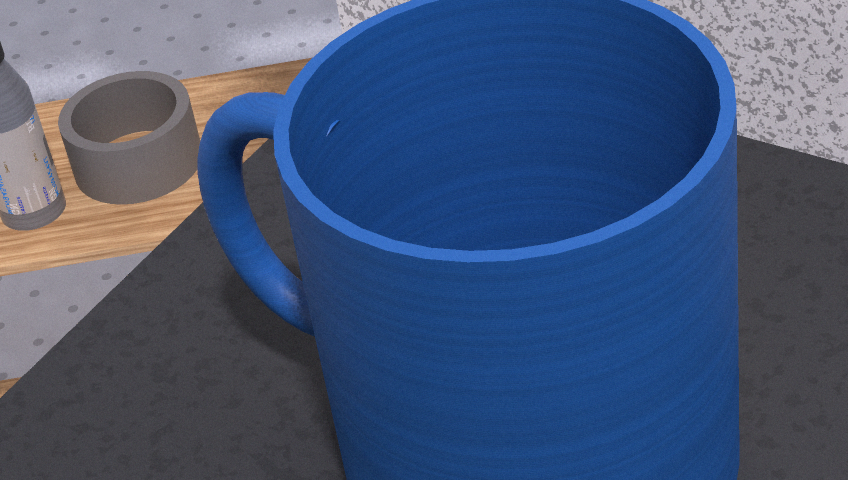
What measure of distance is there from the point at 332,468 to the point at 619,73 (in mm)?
113

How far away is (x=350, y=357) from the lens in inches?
13.67

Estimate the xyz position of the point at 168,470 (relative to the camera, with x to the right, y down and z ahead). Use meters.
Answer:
(-0.060, 0.054, 0.419)

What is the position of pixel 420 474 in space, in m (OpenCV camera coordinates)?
(-0.001, 0.047, 0.356)

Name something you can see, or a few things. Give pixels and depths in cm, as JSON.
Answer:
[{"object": "mug", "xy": [505, 172], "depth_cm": 40.7}]

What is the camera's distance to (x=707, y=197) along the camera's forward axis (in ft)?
1.068

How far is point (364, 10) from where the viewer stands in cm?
54.0

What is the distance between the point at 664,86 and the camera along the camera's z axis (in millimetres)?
371

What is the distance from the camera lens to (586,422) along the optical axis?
339 mm

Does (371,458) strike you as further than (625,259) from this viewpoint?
Yes

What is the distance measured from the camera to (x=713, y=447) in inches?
14.54

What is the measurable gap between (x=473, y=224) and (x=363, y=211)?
0.111 feet

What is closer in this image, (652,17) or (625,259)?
(625,259)

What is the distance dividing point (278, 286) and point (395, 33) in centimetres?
7.2

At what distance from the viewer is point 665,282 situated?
1.071 feet

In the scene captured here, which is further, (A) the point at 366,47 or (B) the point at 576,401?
(A) the point at 366,47

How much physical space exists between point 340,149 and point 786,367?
121 mm

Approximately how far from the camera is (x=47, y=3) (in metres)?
2.029
